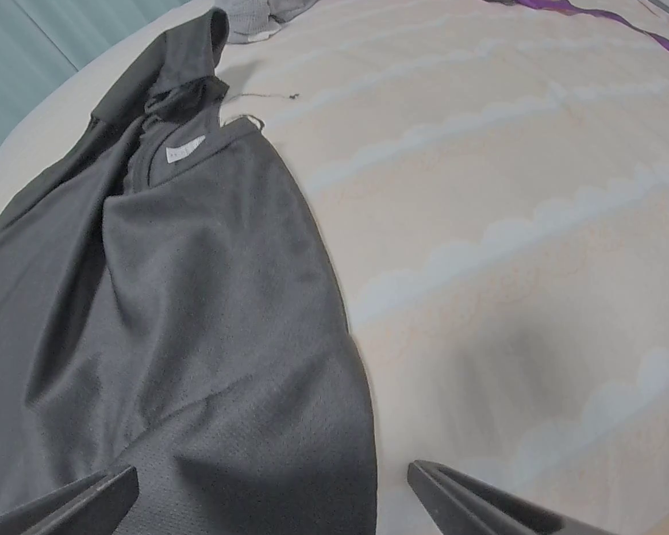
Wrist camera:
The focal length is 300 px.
(1) Check if the surface at (150, 81) is closer to camera than the surface at (385, 98). Yes or no?
Solution: no
(2) Estimate depth: the surface at (484, 164). I need it in mm.
Solution: 148
(3) Tell me: the surface at (137, 156) or the surface at (484, 162), which is nearer the camera?
Solution: surface at (484, 162)
(4) Is it more than 390mm from the camera to the surface at (337, 162)? Yes or no?
Solution: no
(5) Tell me how far into the scene the surface at (132, 454) sits, measured from the camera. I need it in mm.
Solution: 85
(6) Next, the distance between the surface at (132, 454) and the surface at (484, 162). I need it in mm.
Solution: 211
